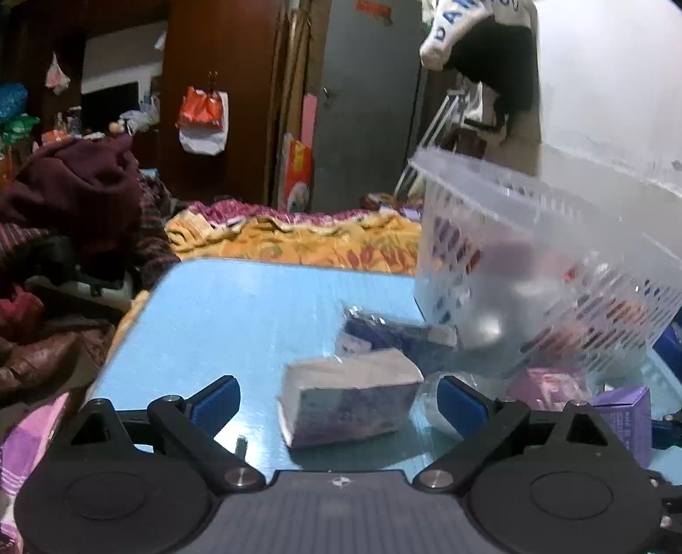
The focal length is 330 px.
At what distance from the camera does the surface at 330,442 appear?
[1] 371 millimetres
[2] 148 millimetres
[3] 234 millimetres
[2]
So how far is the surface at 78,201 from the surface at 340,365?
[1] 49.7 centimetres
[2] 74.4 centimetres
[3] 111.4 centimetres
[2]
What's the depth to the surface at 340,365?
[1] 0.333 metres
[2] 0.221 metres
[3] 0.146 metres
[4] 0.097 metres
[3]
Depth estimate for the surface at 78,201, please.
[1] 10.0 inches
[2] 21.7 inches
[2]
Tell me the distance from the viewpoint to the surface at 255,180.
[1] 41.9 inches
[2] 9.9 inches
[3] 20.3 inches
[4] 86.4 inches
[4]
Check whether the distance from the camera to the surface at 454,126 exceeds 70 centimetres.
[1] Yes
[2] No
[1]
